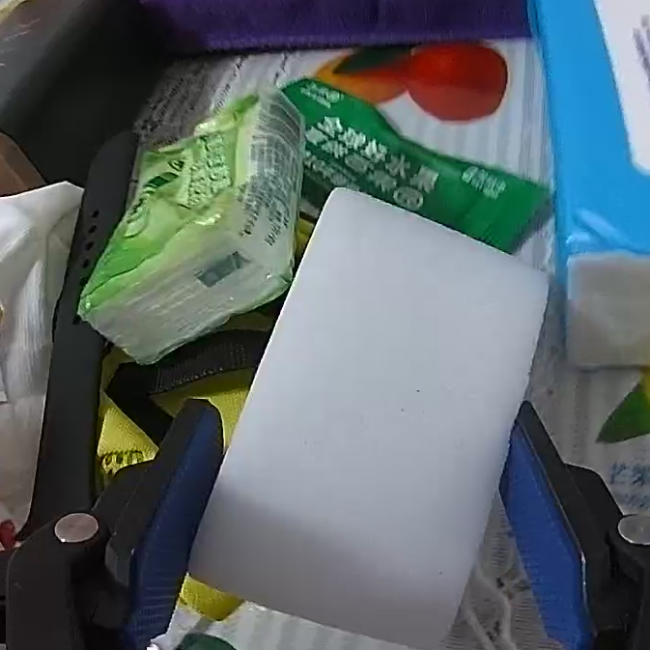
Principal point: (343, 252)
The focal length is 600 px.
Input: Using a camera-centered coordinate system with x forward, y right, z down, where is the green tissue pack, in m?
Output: [0.121, -0.032, -0.008]
